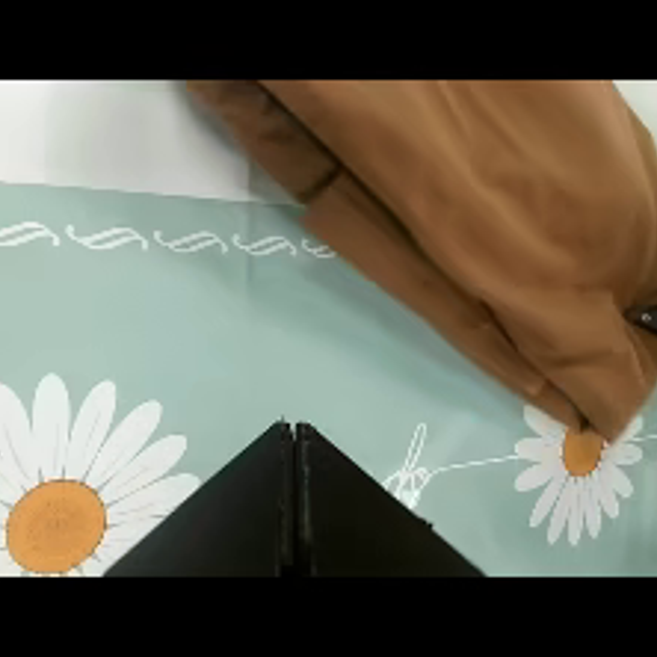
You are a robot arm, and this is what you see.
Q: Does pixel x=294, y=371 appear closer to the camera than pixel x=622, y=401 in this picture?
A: yep
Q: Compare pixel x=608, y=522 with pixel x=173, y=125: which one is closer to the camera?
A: Measured from the camera, the closer of pixel x=608, y=522 and pixel x=173, y=125 is pixel x=173, y=125.
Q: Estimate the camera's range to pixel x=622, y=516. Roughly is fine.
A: The camera is separated from pixel x=622, y=516 by 47 centimetres.
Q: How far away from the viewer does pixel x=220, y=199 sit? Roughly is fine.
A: Pixel x=220, y=199 appears at a camera distance of 30 centimetres.
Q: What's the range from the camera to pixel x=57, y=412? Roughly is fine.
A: Pixel x=57, y=412 sits 27 centimetres from the camera.
